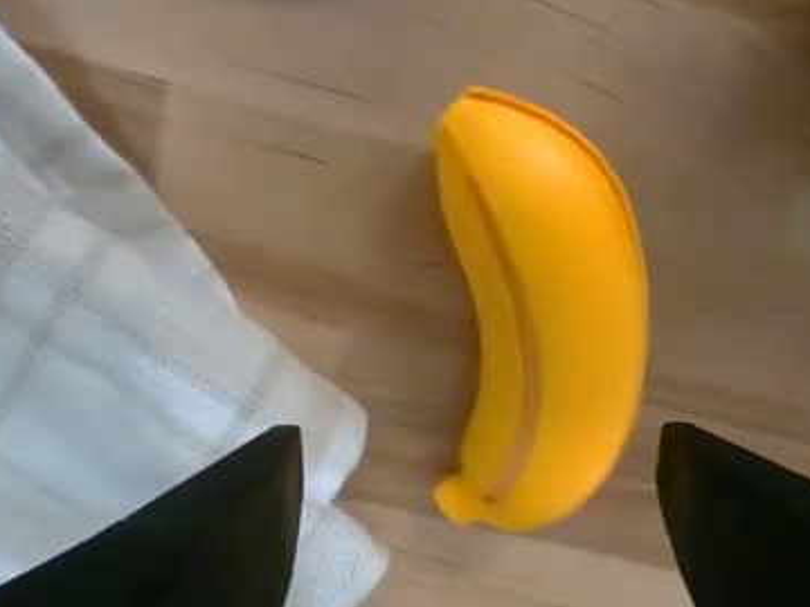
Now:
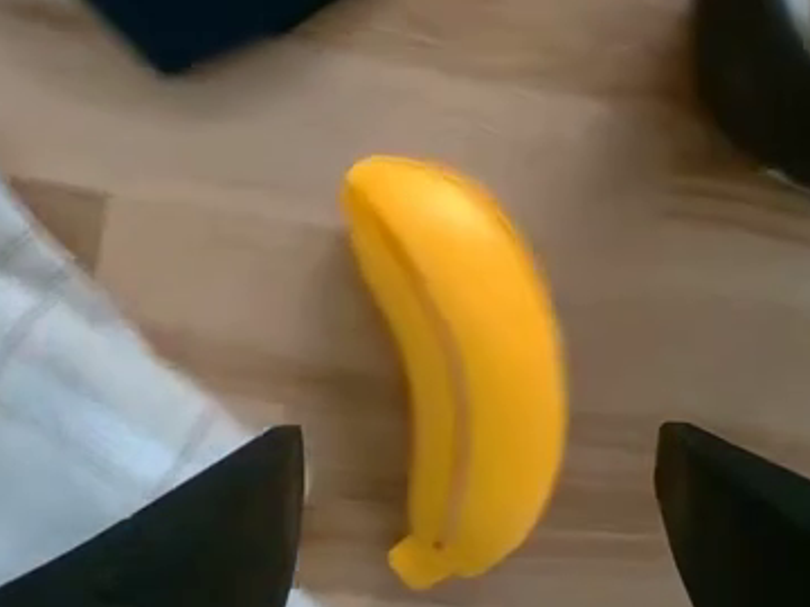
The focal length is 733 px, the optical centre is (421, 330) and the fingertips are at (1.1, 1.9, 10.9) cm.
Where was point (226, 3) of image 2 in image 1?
out of view
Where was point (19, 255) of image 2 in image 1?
[71, 155]
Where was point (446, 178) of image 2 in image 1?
[550, 123]
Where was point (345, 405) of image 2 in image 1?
[407, 336]
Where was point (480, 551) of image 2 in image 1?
[529, 514]
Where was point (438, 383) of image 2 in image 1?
[508, 335]
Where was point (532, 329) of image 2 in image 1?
[615, 302]
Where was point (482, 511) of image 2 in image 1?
[537, 482]
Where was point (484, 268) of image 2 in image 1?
[572, 231]
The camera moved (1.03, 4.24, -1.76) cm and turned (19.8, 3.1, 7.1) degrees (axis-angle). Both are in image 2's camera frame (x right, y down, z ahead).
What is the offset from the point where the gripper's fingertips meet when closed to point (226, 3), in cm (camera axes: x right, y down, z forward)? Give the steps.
Match in image 1: out of view, so can't triangulate
Depth ≈ 17.1 cm
Right of the camera = (x - centre x) * depth / focal length = (226 - 421) * 17.1 / 733 = -4.5 cm
Down from the camera = (y - centre y) * depth / focal length = (3 - 330) * 17.1 / 733 = -7.6 cm
From the fingertips = (right, down, depth) - fingertips = (-4.5, -7.6, 17.1) - (1.1, 1.9, 10.9) = (-5.6, -9.5, 6.2) cm
Between the fingers? no
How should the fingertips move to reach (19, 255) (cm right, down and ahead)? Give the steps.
Match in image 1: (71, 155)
Lens distortion: small
Corrected for the turn = (71, 155) rotated by (-19.8, -3.1, -7.1) degrees = (22, 458)
Parallax in y = 458 - 255 = 203 px
Pixels from centre = 458 - 330 = 128 px
Depth = (focal length * move down - pixels from centre * move ahead) / parallax = (733 * 4.24 - 128 * (-1.76)) / 203 = (3107.92 - (-225.28)) / 203 = 3333.2 / 203 = 16.4 cm
Right of the camera = (x - centre x) * depth / focal length = (19 - 421) * 16.4 / 733 = -9.0 cm
Down from the camera = (y - centre y) * depth / focal length = (255 - 330) * 16.4 / 733 = -1.7 cm
From the fingertips = (right, down, depth) - fingertips = (-9.0, -1.7, 16.4) - (1.1, 1.9, 10.9) = (-10.1, -3.6, 5.5) cm
Between the fingers? no
